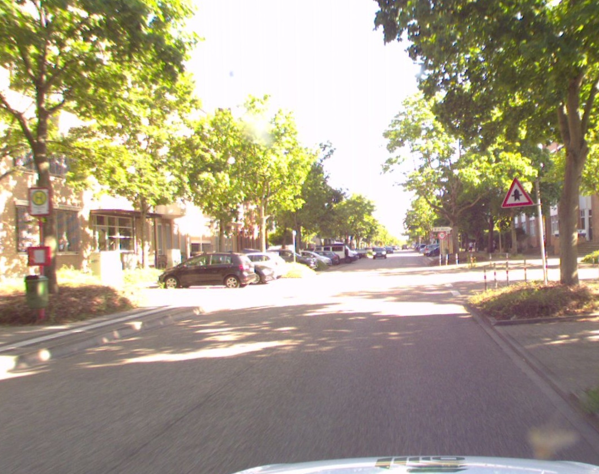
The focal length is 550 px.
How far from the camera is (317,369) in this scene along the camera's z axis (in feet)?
23.1

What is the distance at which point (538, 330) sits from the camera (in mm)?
8707

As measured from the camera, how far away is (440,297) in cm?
1578

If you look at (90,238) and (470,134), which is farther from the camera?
(90,238)

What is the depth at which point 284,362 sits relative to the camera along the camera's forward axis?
7.75 m

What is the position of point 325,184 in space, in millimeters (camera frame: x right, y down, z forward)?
(2482, -4133, 44811)

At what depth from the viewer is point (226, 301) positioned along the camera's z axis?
741 inches

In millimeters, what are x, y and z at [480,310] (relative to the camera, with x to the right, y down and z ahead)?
(4042, 1598, 11536)

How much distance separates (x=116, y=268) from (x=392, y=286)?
1333 cm

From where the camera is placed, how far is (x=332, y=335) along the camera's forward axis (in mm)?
9824

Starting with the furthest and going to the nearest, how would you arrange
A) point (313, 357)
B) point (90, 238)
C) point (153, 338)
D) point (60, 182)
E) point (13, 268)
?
point (90, 238)
point (60, 182)
point (13, 268)
point (153, 338)
point (313, 357)

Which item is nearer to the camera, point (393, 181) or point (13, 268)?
point (13, 268)

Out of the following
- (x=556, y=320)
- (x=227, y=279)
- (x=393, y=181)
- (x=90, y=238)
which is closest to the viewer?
(x=556, y=320)

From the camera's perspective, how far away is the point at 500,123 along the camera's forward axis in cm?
1510

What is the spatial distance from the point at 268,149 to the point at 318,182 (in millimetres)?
9231

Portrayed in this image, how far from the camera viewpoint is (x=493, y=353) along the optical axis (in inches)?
289

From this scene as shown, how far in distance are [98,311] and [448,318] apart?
8966 millimetres

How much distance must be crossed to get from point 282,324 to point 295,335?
165 centimetres

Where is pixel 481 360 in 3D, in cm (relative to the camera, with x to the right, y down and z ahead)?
(242, 162, 688)

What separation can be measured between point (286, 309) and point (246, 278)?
32.7 feet

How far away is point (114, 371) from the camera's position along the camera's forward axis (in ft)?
26.7

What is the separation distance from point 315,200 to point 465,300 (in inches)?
1151

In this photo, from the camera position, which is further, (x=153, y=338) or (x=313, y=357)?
(x=153, y=338)
